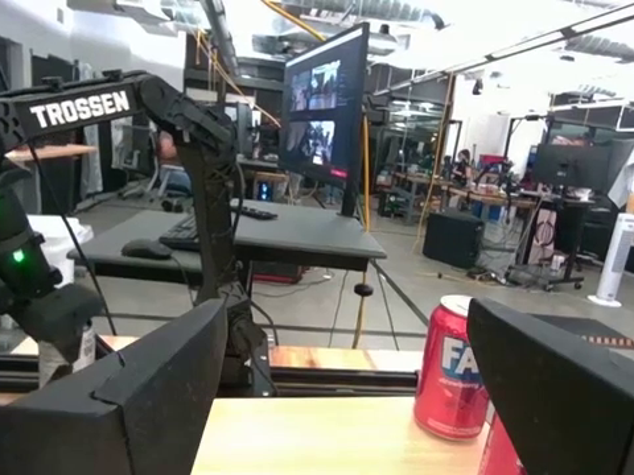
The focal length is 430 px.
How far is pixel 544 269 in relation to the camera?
4.34m

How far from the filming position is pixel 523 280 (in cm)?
425.5

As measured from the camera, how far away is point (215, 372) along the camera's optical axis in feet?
0.31

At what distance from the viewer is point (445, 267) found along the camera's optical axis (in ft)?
14.84

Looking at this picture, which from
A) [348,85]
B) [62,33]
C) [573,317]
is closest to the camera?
[348,85]

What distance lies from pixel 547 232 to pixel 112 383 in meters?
4.87

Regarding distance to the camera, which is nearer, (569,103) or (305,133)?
(305,133)

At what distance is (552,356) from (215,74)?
560.1 cm

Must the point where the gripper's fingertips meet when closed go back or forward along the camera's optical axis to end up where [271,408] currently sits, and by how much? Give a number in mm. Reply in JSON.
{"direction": "forward", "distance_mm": 286}

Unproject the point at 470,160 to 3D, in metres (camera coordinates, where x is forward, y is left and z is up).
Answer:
(5.218, -1.880, 0.945)

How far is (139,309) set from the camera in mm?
2810

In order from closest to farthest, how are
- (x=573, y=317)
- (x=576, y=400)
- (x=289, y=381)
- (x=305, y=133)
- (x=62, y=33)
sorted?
(x=576, y=400)
(x=289, y=381)
(x=305, y=133)
(x=573, y=317)
(x=62, y=33)

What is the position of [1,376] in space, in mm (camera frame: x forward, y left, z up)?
(597, 452, -200)

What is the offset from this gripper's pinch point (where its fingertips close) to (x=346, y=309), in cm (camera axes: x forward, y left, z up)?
(304.6, -21.0, -51.4)

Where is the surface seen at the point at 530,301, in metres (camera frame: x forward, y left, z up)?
(3.779, -1.893, -0.569)

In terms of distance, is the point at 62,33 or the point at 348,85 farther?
the point at 62,33

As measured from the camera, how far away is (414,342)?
9.055ft

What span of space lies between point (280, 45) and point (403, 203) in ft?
8.19

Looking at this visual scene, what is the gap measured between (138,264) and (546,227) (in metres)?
4.30

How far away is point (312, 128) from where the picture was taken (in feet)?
3.92

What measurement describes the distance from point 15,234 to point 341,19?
16.369 feet

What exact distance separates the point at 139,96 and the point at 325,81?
0.73m

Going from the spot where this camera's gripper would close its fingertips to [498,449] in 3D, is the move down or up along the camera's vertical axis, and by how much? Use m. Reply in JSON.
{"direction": "down", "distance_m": 0.129}

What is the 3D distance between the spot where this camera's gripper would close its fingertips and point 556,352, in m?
0.05

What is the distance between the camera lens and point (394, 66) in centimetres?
525.6

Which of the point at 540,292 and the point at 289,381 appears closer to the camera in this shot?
the point at 289,381

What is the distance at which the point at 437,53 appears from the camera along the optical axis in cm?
502.5
